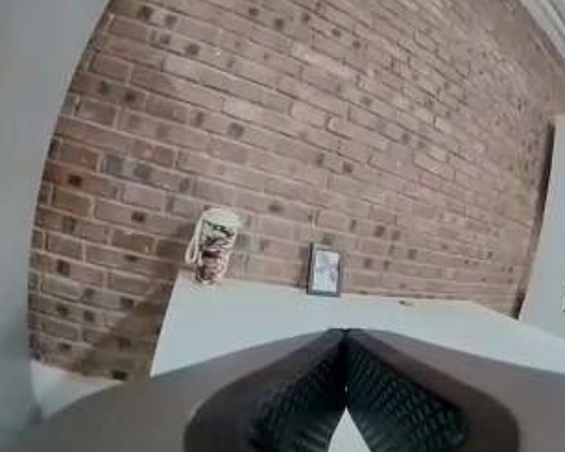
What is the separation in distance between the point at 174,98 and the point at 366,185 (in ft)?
2.011

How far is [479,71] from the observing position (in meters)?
0.919

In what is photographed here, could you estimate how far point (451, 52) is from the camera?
0.863 metres

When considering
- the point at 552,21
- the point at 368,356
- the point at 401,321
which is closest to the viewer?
the point at 368,356

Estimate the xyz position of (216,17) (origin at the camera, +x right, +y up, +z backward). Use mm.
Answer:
(-201, 557, -650)

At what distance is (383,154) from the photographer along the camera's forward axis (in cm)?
85.5

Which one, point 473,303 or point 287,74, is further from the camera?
point 473,303

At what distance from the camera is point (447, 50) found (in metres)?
0.859

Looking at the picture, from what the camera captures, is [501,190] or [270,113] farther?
[501,190]

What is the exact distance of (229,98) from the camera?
2.315ft

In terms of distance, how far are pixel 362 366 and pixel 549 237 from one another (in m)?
1.710

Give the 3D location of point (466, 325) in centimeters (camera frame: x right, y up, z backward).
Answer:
(57.0, -33.6, -75.0)

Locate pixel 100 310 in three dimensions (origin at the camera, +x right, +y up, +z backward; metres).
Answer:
(-0.494, -0.231, -0.709)

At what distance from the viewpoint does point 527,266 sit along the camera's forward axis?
123.8 cm

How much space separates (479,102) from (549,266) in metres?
0.977

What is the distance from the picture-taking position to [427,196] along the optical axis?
0.937 meters

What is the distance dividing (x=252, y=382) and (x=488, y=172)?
135.1 cm

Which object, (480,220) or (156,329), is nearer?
(156,329)

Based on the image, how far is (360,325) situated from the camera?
0.647 m

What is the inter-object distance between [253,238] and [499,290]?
1.296 m

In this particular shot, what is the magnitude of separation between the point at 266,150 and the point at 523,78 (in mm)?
1453

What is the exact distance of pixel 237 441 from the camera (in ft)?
0.179

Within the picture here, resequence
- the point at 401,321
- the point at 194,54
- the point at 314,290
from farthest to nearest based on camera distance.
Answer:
the point at 314,290 → the point at 401,321 → the point at 194,54
